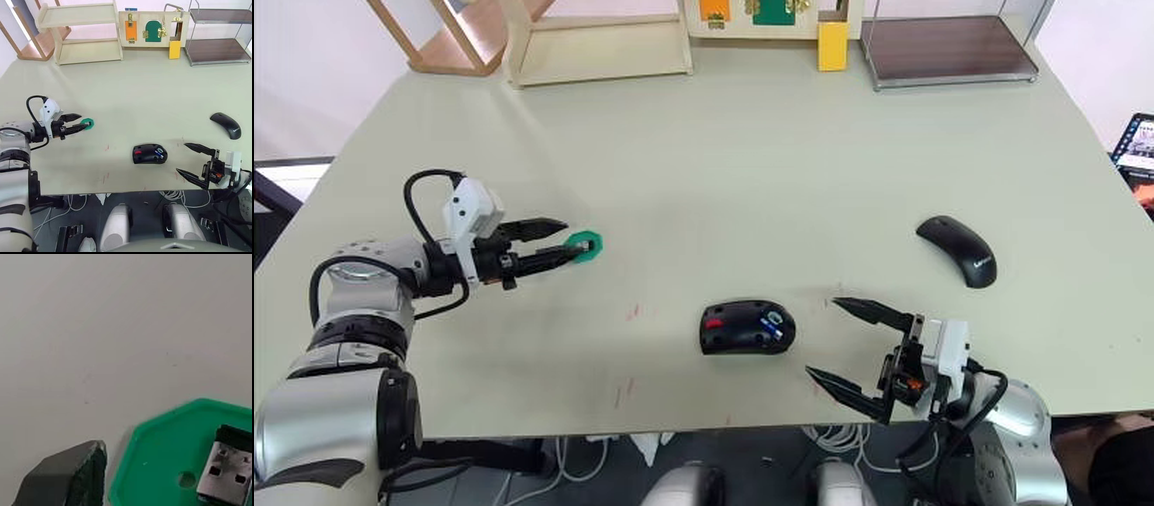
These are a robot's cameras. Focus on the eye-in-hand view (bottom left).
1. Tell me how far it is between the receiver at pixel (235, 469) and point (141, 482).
2.3 cm.
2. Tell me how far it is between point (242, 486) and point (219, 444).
1.2 cm.
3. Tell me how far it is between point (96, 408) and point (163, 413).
2.0 cm.
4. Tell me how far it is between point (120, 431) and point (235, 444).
3.4 cm.
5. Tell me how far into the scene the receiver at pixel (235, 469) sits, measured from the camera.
11.7 cm.
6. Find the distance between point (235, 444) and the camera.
12.2 cm.
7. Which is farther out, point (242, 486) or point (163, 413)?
Point (163, 413).
